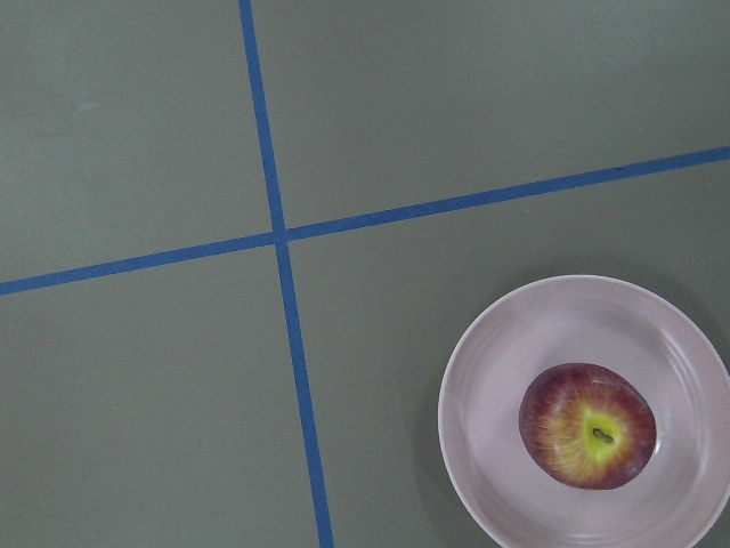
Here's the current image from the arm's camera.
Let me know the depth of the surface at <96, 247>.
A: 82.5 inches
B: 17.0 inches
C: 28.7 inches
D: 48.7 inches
B: 17.0 inches
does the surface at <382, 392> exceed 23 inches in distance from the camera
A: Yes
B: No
B: No
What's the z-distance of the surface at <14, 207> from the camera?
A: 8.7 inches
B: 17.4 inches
B: 17.4 inches
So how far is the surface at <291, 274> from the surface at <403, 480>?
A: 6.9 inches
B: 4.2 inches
A: 6.9 inches
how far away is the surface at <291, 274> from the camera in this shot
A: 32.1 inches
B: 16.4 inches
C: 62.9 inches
B: 16.4 inches
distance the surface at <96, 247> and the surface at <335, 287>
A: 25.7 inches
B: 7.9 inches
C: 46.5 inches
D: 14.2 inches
B: 7.9 inches
